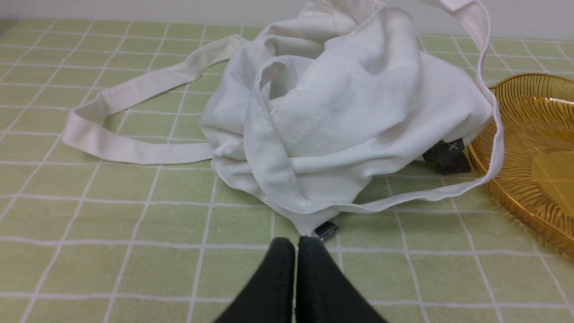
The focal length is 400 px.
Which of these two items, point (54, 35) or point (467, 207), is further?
point (54, 35)

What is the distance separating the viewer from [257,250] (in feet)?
0.93

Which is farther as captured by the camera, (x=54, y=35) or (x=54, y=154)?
(x=54, y=35)

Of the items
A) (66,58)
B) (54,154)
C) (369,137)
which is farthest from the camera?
(66,58)

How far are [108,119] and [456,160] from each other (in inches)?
12.50

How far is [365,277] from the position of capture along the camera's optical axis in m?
0.27

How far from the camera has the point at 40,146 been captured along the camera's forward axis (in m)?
0.35

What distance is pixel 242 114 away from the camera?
27.2cm

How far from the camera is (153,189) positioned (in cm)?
32.2

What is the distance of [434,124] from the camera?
26.0 centimetres

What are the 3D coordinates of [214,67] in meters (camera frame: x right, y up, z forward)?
(-0.085, 0.113, 0.466)

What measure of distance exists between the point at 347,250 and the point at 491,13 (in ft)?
1.43

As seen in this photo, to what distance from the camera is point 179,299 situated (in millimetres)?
253

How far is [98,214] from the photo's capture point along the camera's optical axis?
301 millimetres

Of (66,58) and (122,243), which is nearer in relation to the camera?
(122,243)

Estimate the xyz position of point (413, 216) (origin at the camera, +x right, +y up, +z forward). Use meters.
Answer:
(0.096, -0.038, 0.311)

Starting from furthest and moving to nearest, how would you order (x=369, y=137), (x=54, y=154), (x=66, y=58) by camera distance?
(x=66, y=58) > (x=54, y=154) > (x=369, y=137)

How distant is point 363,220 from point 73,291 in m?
0.20

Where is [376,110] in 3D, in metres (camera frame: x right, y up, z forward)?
(0.054, 0.035, 0.251)

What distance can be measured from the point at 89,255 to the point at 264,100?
0.16 m

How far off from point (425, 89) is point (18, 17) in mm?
531

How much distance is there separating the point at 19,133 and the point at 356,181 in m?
0.31

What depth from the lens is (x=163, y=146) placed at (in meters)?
0.36
